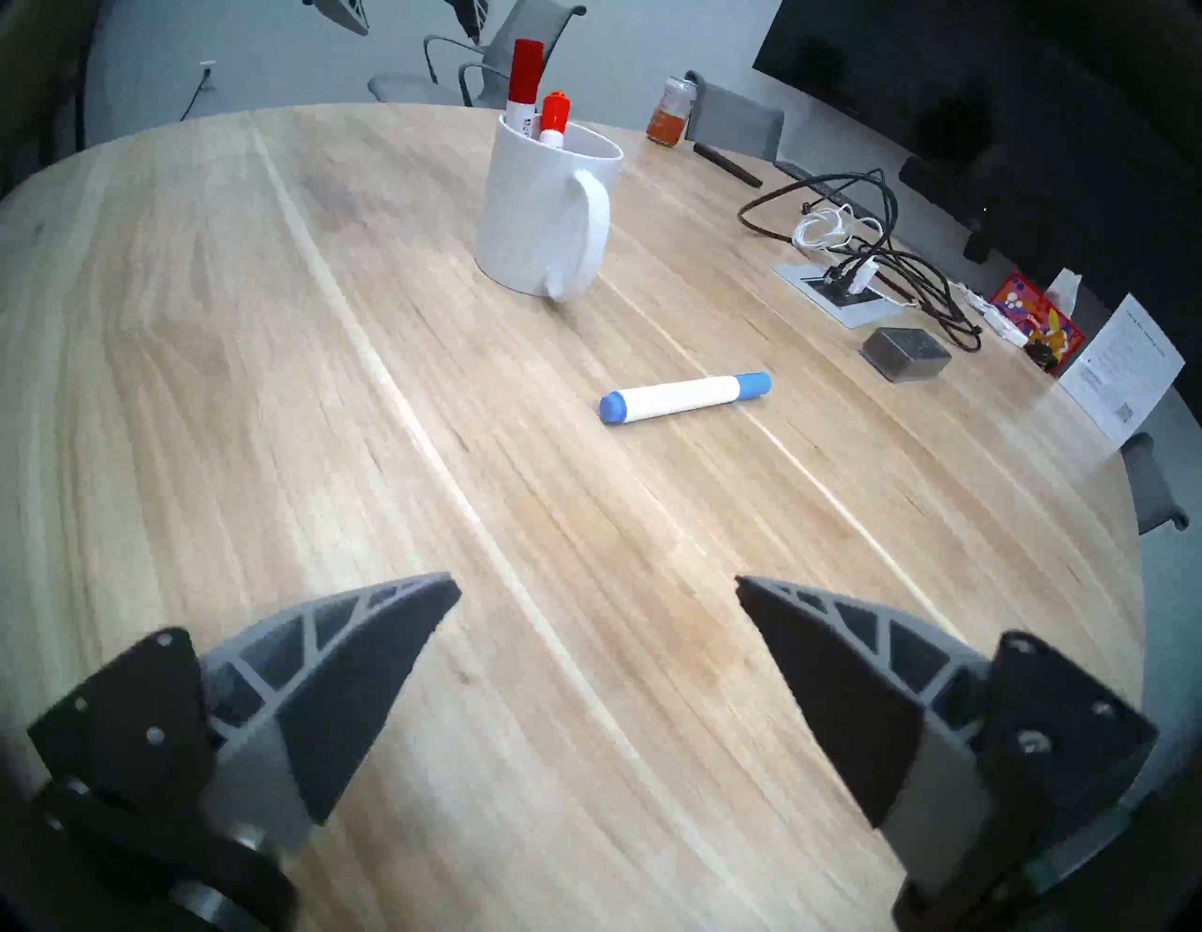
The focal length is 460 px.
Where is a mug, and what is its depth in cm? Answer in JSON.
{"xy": [544, 224], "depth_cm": 27.3}
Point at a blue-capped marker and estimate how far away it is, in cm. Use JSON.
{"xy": [623, 406], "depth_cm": 24.3}
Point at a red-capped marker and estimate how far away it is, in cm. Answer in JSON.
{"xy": [557, 104], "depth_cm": 27.6}
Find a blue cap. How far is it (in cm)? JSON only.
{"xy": [753, 383], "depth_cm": 30.2}
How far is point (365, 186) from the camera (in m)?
0.351
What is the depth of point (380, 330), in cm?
24.5
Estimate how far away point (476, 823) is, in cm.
12.2
